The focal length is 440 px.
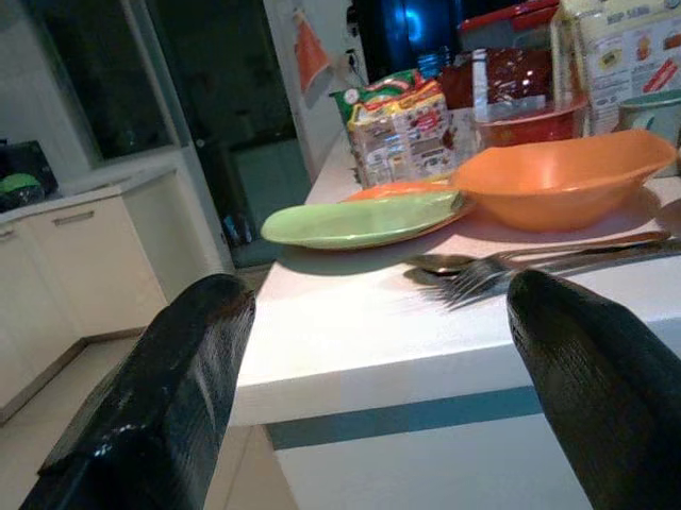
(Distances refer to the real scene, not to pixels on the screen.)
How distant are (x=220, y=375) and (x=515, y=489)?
32.0 centimetres

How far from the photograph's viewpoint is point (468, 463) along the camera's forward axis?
30.9 centimetres

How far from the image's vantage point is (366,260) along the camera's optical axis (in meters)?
0.42

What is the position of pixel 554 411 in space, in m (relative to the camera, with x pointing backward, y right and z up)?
(-0.085, 0.042, -0.031)

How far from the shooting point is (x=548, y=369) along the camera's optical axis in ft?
0.28

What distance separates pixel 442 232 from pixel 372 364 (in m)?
0.22

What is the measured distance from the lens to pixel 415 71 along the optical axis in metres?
0.70

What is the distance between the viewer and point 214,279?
3.68 inches

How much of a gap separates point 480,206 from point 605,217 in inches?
4.40

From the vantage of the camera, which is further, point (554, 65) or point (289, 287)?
point (554, 65)

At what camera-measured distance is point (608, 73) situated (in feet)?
1.69

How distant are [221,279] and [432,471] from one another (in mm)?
282

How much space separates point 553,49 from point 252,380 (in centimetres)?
56.6

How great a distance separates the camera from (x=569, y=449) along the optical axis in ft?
0.26

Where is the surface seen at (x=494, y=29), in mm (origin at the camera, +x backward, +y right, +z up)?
(-660, 232, 348)

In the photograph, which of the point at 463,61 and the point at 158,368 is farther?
the point at 463,61

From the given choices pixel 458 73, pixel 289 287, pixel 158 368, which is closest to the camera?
pixel 158 368

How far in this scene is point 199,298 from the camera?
0.274 ft

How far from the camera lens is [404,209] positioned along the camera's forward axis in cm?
52.9

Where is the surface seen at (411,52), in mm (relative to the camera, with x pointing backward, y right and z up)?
(-744, 117, 350)

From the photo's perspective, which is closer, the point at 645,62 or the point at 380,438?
the point at 380,438

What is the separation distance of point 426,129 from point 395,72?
180 millimetres

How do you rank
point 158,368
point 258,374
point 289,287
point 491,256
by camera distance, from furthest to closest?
point 289,287 → point 491,256 → point 258,374 → point 158,368
